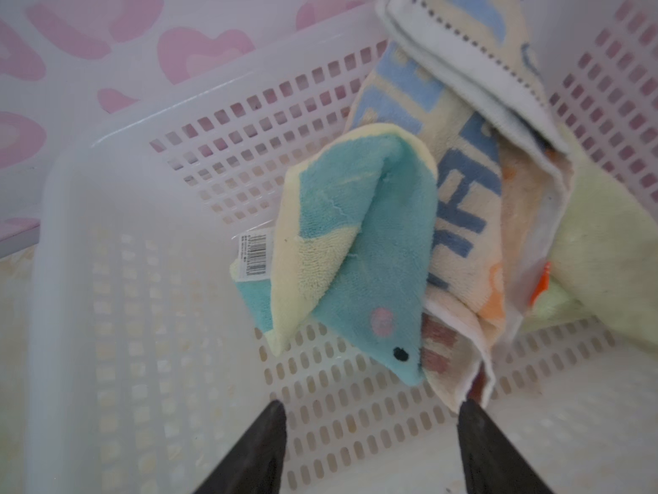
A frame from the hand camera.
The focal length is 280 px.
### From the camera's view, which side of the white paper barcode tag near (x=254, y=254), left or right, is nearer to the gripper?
Right

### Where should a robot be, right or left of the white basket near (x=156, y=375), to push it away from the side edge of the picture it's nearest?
Left

